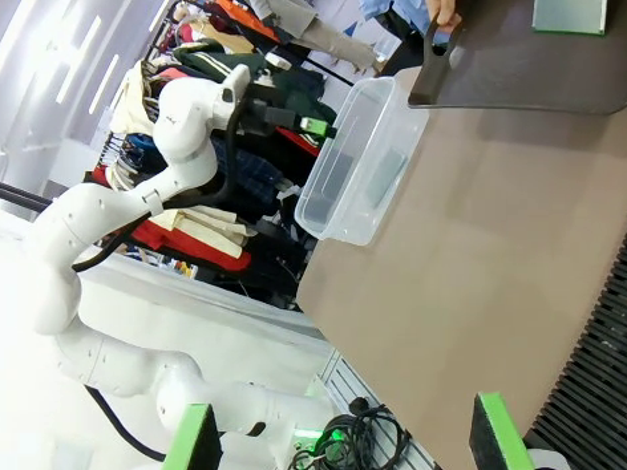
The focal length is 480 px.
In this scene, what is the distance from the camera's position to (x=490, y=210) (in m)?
0.636

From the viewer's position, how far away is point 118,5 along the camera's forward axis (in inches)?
208.08

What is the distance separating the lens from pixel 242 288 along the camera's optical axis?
262.5 centimetres

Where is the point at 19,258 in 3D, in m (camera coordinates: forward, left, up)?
(1.686, 1.191, -0.072)

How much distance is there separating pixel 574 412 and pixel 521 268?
20.4 cm

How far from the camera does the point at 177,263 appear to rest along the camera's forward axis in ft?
8.634

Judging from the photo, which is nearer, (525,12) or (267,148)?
(525,12)

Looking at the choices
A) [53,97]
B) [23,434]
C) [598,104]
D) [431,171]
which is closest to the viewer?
[598,104]

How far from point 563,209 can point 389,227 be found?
37.9 cm

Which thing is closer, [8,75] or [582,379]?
[582,379]

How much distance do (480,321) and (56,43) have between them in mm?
4452

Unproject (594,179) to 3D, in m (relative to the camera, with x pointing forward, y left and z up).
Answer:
(0.486, -0.323, 0.069)

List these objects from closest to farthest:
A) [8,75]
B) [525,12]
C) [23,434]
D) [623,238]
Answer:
[623,238] < [525,12] < [23,434] < [8,75]

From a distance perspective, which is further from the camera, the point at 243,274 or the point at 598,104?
the point at 243,274

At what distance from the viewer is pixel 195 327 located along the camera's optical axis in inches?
77.99

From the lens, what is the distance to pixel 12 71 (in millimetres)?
2986

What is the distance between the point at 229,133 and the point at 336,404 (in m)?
0.632

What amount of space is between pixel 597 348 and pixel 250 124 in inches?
26.40

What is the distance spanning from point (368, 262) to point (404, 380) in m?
0.273

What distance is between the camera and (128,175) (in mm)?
1927

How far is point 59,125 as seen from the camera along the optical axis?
519.5 centimetres

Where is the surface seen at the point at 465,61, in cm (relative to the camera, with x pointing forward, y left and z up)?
(62.6, -21.1, 24.8)

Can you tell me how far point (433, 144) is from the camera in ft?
2.727
